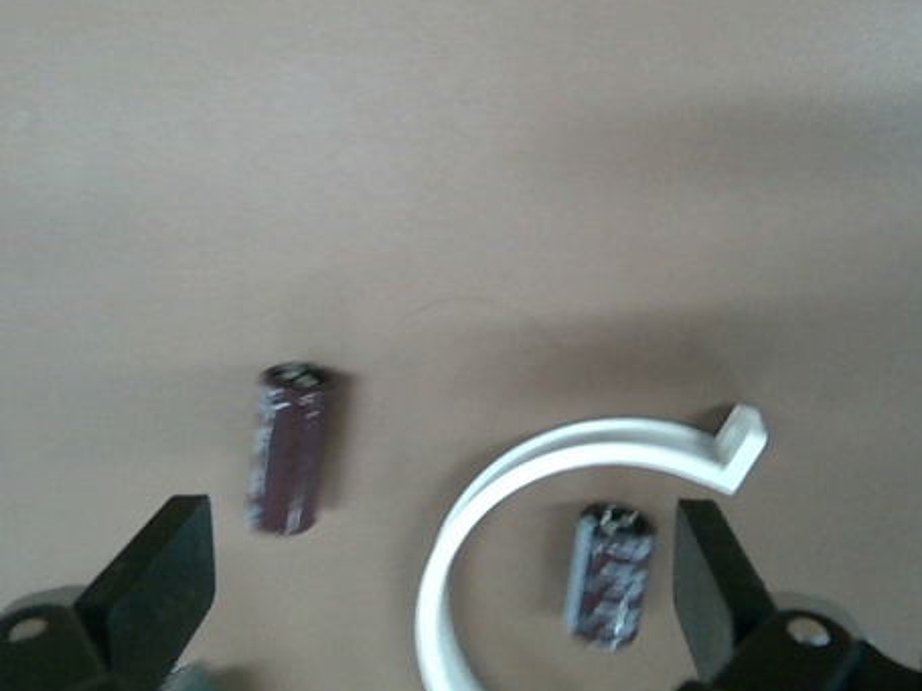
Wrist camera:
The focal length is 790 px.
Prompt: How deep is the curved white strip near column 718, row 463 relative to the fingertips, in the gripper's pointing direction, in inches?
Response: 4.9

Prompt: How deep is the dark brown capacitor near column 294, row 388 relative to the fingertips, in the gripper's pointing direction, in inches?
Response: 5.4

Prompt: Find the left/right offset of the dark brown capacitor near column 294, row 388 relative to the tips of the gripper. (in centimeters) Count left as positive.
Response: +6.6

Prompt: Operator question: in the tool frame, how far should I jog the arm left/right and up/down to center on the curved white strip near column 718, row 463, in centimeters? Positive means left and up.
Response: -9.4, -3.0

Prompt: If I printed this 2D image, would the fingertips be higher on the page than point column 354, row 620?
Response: yes

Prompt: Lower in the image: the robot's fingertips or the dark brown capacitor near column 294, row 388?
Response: the robot's fingertips

